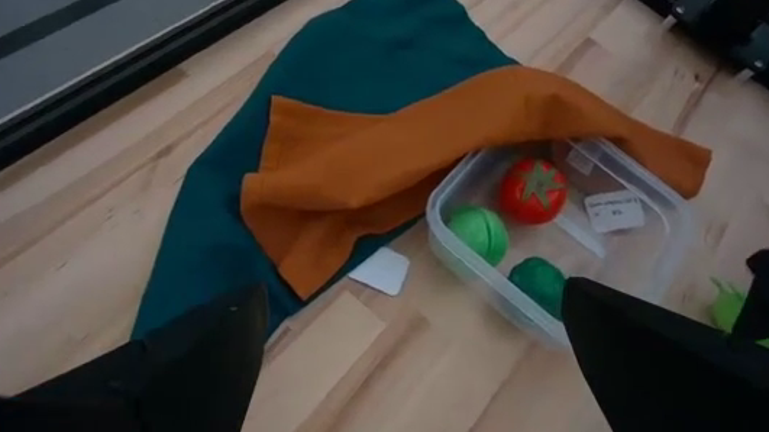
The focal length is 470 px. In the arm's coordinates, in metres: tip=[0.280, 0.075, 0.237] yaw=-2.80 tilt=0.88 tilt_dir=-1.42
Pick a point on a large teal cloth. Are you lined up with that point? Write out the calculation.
Large teal cloth: pixel (345, 64)
Spot straight below the gripper: (313, 422)
Offset right in the image ≈ 0.008 m
Offset up in the image ≈ 0.315 m
Image right, in the arm's axes = (cos(yaw), sin(yaw)) = (cos(-2.80), sin(-2.80)) = (-0.942, -0.335)
Image up, in the arm's axes = (-sin(yaw), cos(yaw)) = (0.335, -0.942)
Move = offset right · image right + offset up · image up = 0.008 · (-0.942, -0.335) + 0.315 · (0.335, -0.942) = (0.098, -0.299) m
Target = tip + move = (0.280, 0.075) + (0.098, -0.299) = (0.378, -0.224) m
Length of the move = √(0.098² + (-0.299)²) = 0.315 m
Lined up (within 0.02 m)? 0.315 ≥ 0.02, so no
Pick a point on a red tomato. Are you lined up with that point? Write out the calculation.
Red tomato: pixel (532, 190)
Spot straight below the gripper: (313, 422)
Offset right in the image ≈ 0.159 m
Offset up in the image ≈ 0.169 m
Image right, in the arm's axes = (cos(yaw), sin(yaw)) = (cos(-2.80), sin(-2.80)) = (-0.942, -0.335)
Image up, in the arm's axes = (-sin(yaw), cos(yaw)) = (0.335, -0.942)
Move = offset right · image right + offset up · image up = 0.159 · (-0.942, -0.335) + 0.169 · (0.335, -0.942) = (-0.093, -0.212) m
Target = tip + move = (0.280, 0.075) + (-0.093, -0.212) = (0.187, -0.137) m
Length of the move = √((-0.093)² + (-0.212)²) = 0.232 m
Lined up (within 0.02 m)? 0.232 ≥ 0.02, so no
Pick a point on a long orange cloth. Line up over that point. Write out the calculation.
Long orange cloth: pixel (387, 161)
Spot straight below the gripper: (313, 422)
Offset right in the image ≈ 0.040 m
Offset up in the image ≈ 0.181 m
Image right, in the arm's axes = (cos(yaw), sin(yaw)) = (cos(-2.80), sin(-2.80)) = (-0.942, -0.335)
Image up, in the arm's axes = (-sin(yaw), cos(yaw)) = (0.335, -0.942)
Move = offset right · image right + offset up · image up = 0.040 · (-0.942, -0.335) + 0.181 · (0.335, -0.942) = (0.023, -0.184) m
Target = tip + move = (0.280, 0.075) + (0.023, -0.184) = (0.303, -0.109) m
Length of the move = √(0.023² + (-0.184)²) = 0.185 m
Lined up before moving (within 0.02 m)? 0.185 ≥ 0.02, so no
